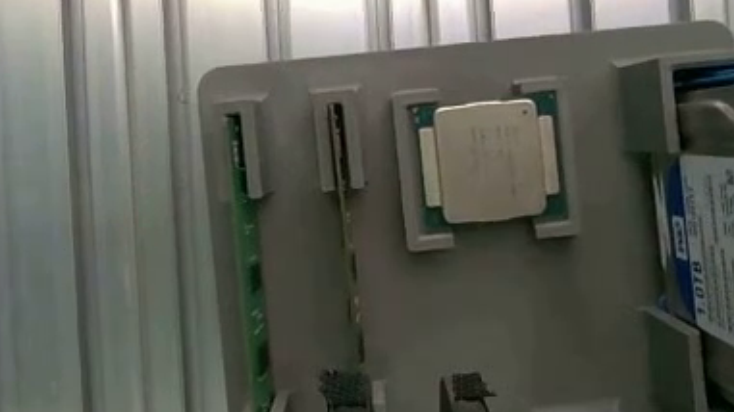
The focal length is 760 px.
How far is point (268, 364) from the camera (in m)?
0.281
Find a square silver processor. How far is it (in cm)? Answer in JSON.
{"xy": [488, 141], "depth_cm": 27.6}
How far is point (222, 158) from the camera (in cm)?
28.6
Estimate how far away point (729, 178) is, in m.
0.227
